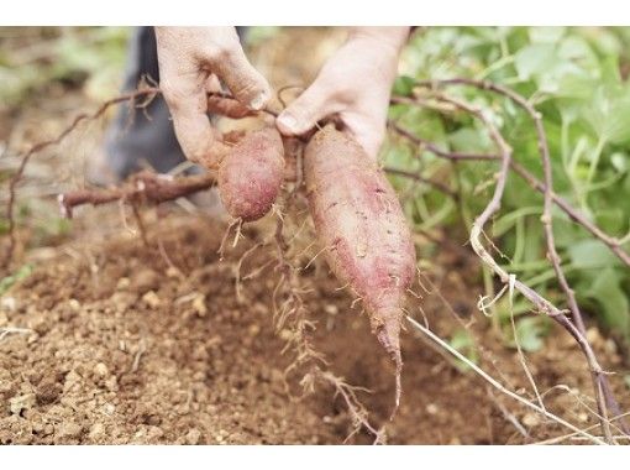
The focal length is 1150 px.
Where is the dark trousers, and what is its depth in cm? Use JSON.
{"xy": [146, 125], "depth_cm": 141.3}
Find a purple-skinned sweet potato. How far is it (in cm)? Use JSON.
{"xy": [361, 229], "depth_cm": 99.0}
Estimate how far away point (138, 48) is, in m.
1.35
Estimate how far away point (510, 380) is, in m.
1.17
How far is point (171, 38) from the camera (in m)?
1.02
